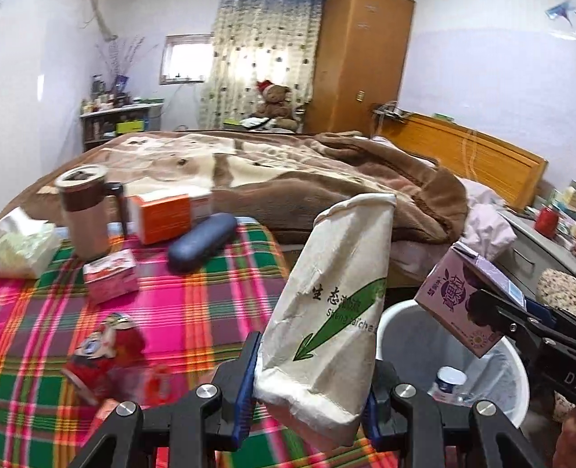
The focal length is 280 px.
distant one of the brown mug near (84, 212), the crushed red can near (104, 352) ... The brown mug.
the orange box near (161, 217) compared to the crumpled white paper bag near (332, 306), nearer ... The crumpled white paper bag.
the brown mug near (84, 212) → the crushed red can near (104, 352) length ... 23.7cm.
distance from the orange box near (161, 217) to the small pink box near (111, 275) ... 13.9cm.
